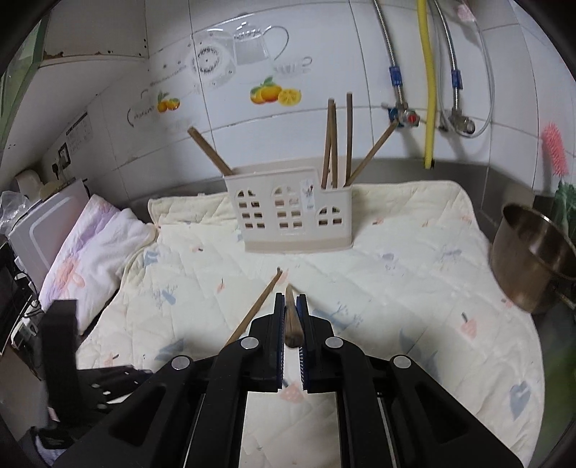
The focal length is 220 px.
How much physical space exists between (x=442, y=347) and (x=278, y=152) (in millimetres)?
439

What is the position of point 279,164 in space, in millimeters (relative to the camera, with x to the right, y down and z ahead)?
(-13, -133, 352)

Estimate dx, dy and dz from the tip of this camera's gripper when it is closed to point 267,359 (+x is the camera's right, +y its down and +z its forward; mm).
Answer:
(-8, 6, -55)

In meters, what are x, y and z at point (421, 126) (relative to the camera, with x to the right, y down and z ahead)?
(0.282, -0.247, 0.353)

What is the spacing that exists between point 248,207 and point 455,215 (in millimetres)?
424

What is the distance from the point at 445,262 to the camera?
0.283m

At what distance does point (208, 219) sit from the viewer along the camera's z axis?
1.582ft

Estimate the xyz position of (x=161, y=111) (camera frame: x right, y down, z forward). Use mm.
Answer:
(-292, -312, 385)

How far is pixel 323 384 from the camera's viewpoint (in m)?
0.066

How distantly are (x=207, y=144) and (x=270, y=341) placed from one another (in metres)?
0.294

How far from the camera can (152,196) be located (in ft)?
1.604

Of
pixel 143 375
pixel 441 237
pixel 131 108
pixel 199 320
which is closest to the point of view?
pixel 143 375

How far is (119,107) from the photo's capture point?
0.370 metres

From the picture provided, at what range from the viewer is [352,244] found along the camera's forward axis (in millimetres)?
369

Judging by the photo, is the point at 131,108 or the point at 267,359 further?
the point at 131,108

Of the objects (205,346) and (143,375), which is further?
(205,346)

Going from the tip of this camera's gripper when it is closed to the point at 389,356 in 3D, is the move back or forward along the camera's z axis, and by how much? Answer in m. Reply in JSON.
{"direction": "forward", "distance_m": 0.064}

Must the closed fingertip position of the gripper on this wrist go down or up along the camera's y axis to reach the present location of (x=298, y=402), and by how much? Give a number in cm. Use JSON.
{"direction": "down", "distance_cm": 11.3}

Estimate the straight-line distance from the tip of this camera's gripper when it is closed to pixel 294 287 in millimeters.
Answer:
180

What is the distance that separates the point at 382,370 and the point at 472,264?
1.084ft

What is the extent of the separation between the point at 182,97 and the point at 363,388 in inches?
21.54

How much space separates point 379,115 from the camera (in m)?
0.359

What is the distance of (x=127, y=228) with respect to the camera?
1.422 feet

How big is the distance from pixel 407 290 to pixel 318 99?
1.215 ft

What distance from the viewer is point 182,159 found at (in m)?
0.456

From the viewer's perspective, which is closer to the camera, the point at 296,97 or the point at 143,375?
the point at 143,375

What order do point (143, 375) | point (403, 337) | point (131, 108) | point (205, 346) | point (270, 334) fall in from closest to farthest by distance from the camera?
point (270, 334) < point (143, 375) < point (403, 337) < point (205, 346) < point (131, 108)
